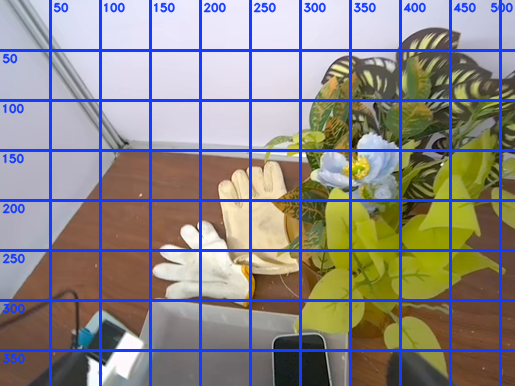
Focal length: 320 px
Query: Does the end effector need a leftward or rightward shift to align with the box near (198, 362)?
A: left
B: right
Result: A
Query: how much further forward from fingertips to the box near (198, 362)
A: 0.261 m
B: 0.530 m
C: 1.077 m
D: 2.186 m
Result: A
